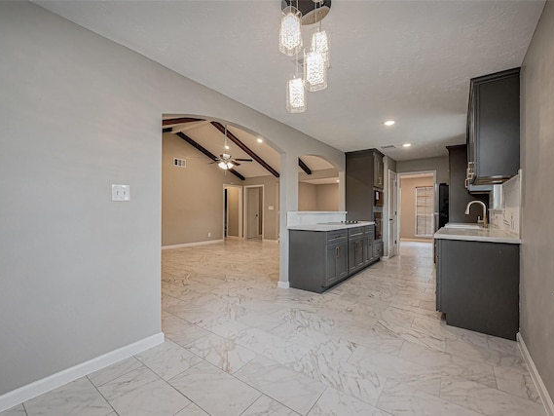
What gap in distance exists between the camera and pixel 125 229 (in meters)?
2.06

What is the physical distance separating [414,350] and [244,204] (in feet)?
28.5

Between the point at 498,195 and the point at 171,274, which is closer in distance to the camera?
the point at 498,195

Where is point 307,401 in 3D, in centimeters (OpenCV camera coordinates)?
(18, 115, 152)

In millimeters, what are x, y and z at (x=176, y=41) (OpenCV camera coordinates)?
(-765, -1278, 1991)

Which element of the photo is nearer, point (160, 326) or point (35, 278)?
point (35, 278)

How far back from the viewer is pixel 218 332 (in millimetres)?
2413

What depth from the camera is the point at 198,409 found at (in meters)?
1.48

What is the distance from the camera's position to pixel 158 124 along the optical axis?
226cm

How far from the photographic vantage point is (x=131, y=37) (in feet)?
6.43

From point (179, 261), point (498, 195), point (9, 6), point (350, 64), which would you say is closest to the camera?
point (9, 6)

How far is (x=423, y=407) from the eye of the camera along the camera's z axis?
1.44m

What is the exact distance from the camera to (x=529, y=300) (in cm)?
184

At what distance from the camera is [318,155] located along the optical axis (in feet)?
15.6

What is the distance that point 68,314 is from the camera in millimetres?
1780

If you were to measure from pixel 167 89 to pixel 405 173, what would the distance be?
6.08m

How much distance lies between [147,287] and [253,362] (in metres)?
1.08

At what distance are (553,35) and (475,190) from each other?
338cm

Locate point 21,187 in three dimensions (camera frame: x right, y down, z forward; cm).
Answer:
(-153, -12, 160)

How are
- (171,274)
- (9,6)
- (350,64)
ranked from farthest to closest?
(171,274), (350,64), (9,6)

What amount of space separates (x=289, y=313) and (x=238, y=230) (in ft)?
26.1

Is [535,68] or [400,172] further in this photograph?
[400,172]

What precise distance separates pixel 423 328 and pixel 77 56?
142 inches
